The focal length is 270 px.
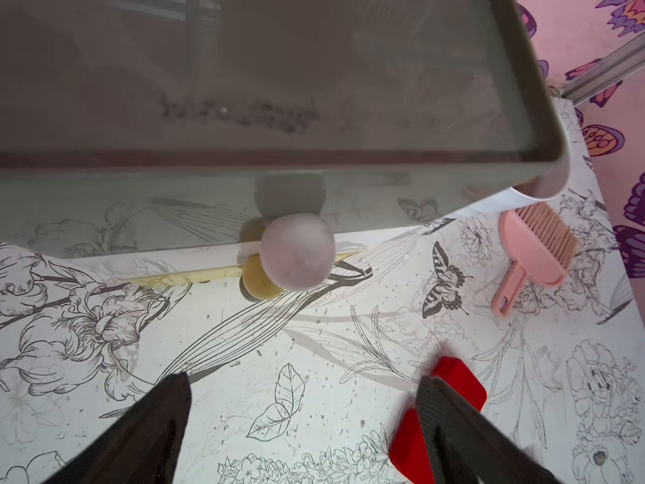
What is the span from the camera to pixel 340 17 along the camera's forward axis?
3.33 inches

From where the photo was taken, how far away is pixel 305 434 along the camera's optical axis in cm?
25.6

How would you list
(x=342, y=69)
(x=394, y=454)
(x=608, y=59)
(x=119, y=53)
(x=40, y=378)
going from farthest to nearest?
(x=608, y=59) → (x=394, y=454) → (x=40, y=378) → (x=342, y=69) → (x=119, y=53)

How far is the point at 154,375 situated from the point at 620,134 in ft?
2.53

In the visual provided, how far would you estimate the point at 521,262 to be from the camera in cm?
38.2

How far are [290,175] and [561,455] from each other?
18.95 inches

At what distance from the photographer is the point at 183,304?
242mm

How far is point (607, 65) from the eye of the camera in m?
0.50

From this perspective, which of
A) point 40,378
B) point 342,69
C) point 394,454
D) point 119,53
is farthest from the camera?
point 394,454

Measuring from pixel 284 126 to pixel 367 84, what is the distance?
31 millimetres

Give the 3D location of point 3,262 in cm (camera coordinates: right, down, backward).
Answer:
(-26.1, 1.6, -20.4)

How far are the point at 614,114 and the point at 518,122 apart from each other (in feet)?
2.06

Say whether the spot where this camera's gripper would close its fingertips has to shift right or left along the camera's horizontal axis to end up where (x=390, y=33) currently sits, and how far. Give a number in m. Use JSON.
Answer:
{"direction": "right", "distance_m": 0.029}

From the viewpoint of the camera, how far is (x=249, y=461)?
236mm

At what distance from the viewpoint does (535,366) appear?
363 mm

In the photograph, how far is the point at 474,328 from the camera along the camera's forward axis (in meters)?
0.34

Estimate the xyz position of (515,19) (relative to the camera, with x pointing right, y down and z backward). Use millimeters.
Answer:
(76, -83, -111)

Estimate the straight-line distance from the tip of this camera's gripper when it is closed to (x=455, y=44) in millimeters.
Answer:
129

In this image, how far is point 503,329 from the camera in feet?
1.17

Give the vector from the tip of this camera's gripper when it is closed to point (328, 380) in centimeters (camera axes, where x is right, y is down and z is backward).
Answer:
(1.1, 7.9, -17.6)

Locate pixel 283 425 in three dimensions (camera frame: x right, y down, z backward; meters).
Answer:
(-0.037, 0.158, -0.251)

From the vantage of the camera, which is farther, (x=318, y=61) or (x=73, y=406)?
(x=73, y=406)

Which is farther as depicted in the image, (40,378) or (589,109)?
(589,109)

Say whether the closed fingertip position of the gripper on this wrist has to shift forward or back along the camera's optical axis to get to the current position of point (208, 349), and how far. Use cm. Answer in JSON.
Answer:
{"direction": "forward", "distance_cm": 14.6}

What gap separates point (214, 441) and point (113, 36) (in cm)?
27.0

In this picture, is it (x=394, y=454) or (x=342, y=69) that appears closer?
(x=342, y=69)

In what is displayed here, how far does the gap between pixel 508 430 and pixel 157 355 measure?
1.268ft
